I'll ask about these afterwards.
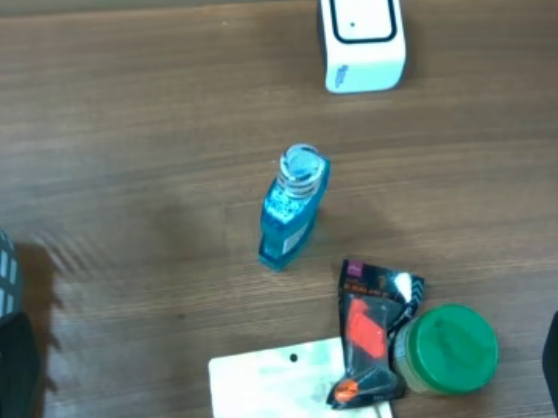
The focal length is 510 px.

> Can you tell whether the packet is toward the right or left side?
Right
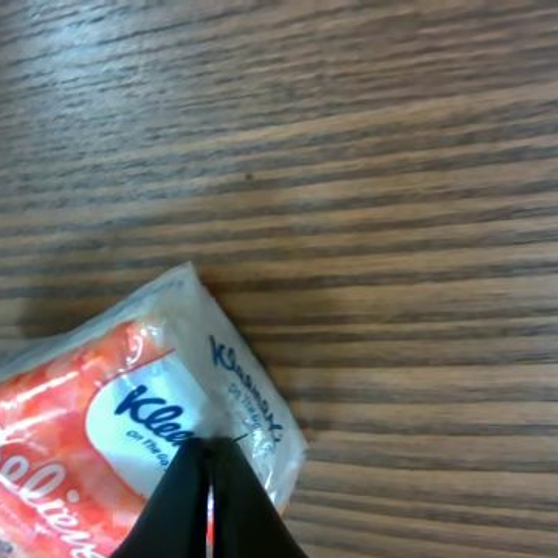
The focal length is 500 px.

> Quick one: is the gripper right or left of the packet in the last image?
Right
